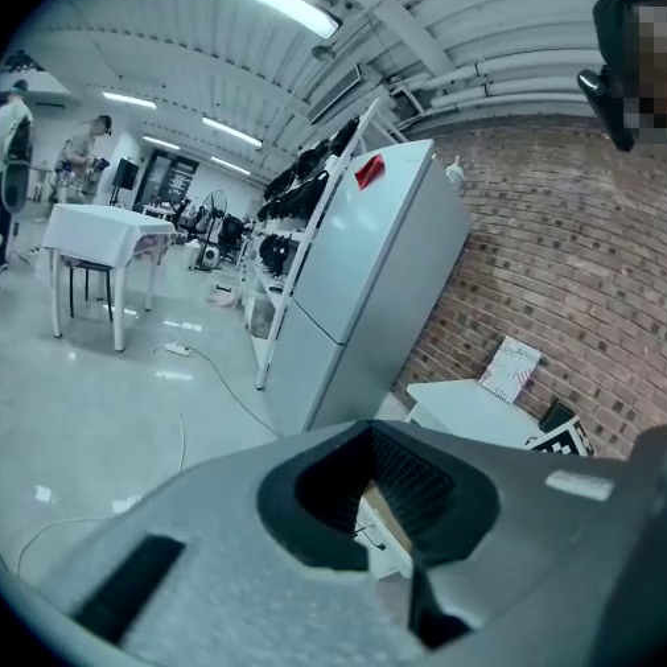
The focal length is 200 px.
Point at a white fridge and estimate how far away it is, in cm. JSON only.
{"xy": [388, 243], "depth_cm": 66.5}
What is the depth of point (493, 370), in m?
0.764
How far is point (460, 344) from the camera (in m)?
0.976
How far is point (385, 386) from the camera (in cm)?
112.8
